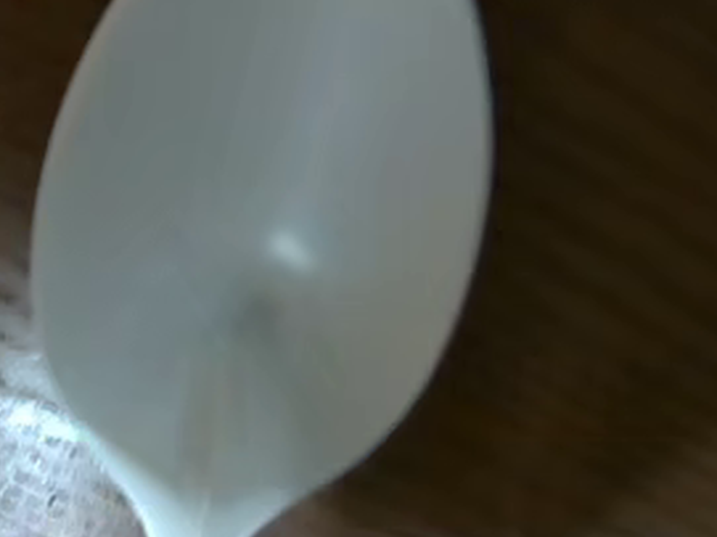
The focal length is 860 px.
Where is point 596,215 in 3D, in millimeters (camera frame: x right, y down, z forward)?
(23, -5, 91)

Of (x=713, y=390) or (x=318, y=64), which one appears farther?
(x=713, y=390)

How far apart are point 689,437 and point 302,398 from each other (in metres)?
0.045

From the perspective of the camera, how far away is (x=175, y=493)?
0.297 ft

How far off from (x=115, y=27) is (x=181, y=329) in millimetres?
29

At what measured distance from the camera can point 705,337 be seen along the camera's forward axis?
9.9 centimetres

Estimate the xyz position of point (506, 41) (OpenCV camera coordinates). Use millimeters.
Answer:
(13, -20, 83)

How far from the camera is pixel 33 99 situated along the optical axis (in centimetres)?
7.7

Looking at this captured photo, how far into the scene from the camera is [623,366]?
0.099 metres

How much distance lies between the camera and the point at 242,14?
0.069 m

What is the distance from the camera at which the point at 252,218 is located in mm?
78

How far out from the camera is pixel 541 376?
0.098m

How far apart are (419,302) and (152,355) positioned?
26 millimetres

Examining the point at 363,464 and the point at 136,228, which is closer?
the point at 136,228

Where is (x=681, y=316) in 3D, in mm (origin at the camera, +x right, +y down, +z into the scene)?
(33, 5, 97)

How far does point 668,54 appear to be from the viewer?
86mm

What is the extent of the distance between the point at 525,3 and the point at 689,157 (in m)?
0.023

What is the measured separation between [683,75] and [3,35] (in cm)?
6.2

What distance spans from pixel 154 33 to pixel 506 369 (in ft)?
0.170

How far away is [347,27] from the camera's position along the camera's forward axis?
0.234 ft

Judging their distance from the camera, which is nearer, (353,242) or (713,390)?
(353,242)
